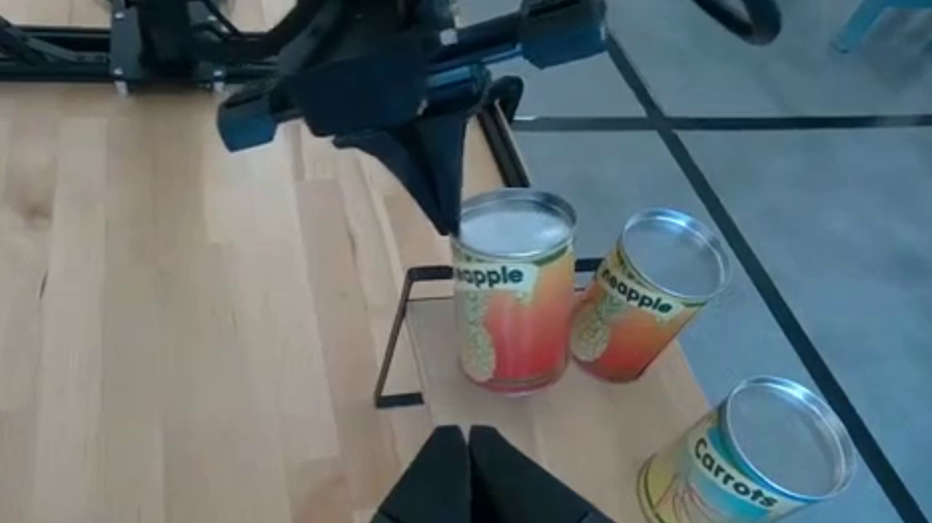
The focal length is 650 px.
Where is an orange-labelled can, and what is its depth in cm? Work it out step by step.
Location: (665, 268)
Opposite edges: (577, 357), (703, 226)
Size in pixels = sqrt((703 - 577)^2 + (357 - 226)^2) = 182 px
Real size ≈ 11.3 cm
Distance from the camera = focal length * real size / size in pixels = 650 * 11.3 / 182 = 40.4 cm
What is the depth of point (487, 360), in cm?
37.5
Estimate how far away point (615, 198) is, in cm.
202.6
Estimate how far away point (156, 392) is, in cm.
54.3
